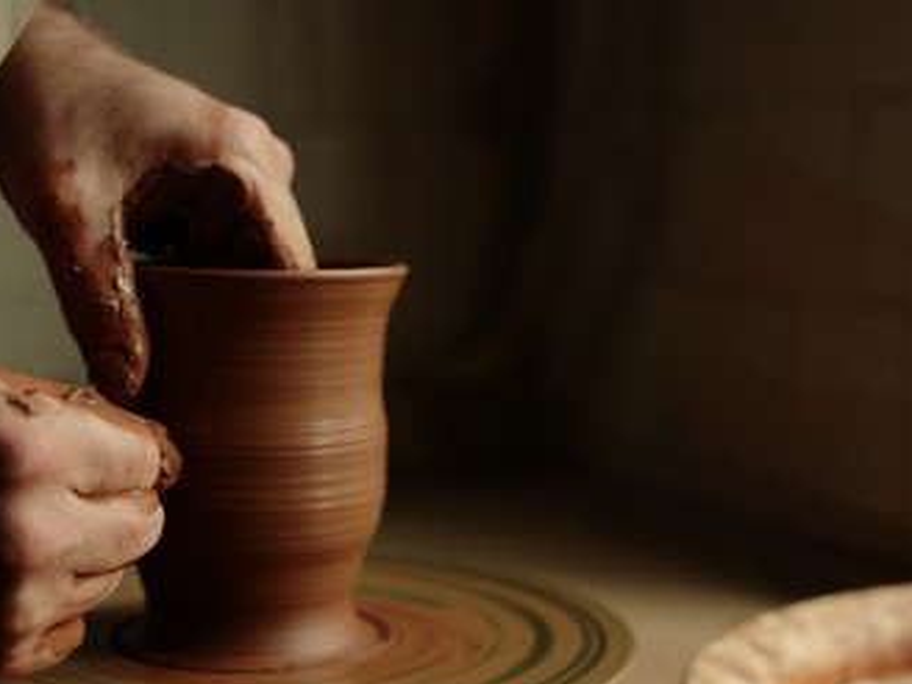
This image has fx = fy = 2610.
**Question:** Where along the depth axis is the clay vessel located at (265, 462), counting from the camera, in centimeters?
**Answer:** 100.5 cm or so.

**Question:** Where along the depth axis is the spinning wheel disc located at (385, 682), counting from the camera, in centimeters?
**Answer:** 99.8 cm or so.

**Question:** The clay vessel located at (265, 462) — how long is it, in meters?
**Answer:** I'd put the clay vessel located at (265, 462) at 0.155 m.

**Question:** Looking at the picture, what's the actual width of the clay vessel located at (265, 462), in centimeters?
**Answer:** About 9.8 cm, judging by the image.

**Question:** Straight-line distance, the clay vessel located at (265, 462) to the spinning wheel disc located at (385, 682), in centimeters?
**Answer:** Approximately 9.6 cm.

